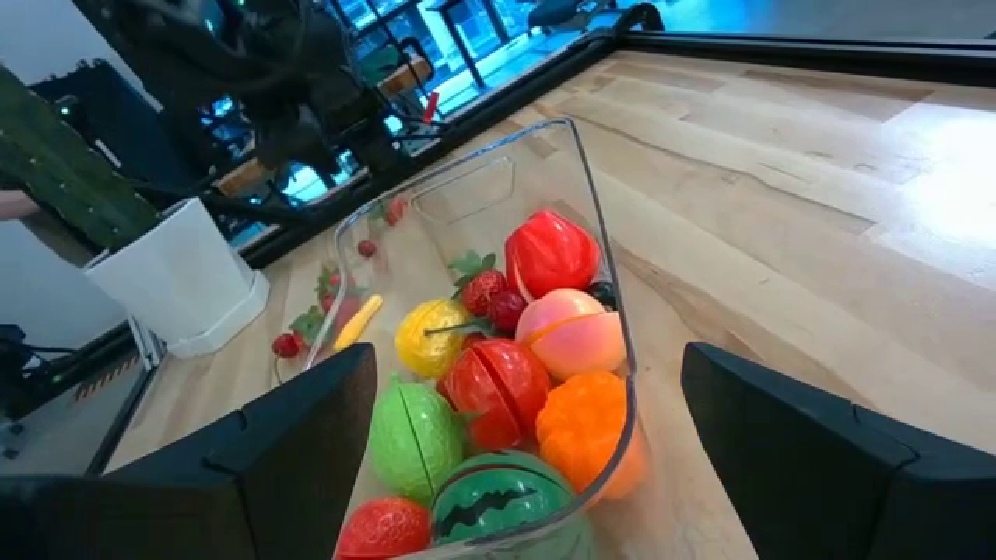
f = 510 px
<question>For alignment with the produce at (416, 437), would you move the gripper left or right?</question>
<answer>Left</answer>
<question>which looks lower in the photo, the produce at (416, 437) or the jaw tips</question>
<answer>The produce at (416, 437)</answer>
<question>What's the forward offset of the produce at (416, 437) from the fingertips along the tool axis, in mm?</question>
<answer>About 103 mm</answer>
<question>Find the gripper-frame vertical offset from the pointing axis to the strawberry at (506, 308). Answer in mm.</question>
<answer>Down by 62 mm</answer>
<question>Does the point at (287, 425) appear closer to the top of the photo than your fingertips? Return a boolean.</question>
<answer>False</answer>
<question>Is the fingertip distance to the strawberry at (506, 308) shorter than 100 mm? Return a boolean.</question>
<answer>False</answer>
